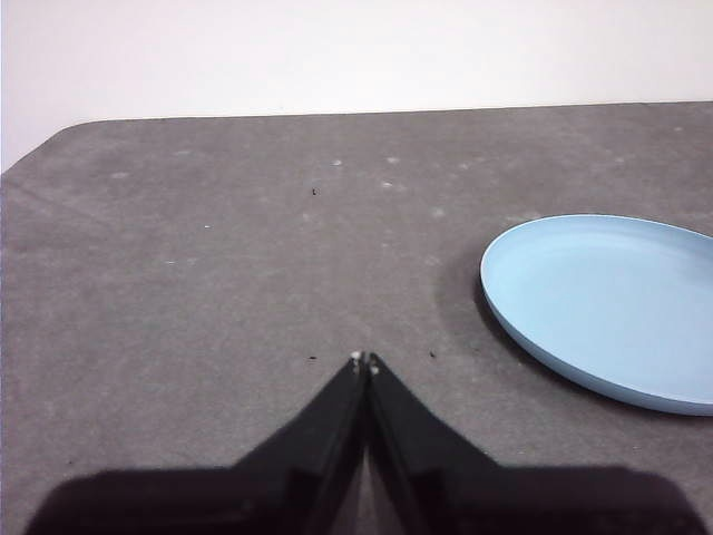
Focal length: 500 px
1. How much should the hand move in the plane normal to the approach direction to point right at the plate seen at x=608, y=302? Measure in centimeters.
right: 17 cm, down: 7 cm
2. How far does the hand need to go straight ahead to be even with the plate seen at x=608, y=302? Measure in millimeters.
204 mm
